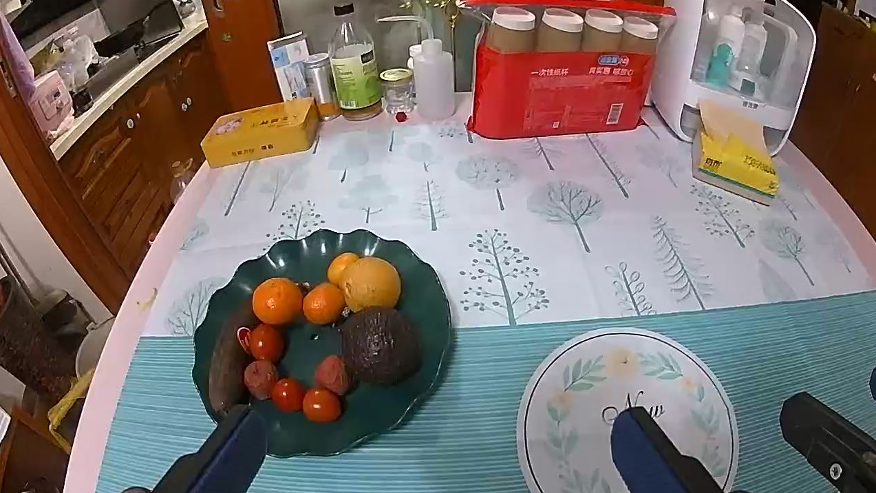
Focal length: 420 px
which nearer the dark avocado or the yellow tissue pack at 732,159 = dark avocado
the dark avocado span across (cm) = 5.8
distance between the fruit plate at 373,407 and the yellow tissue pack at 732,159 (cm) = 55.7
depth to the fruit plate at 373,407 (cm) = 32.4
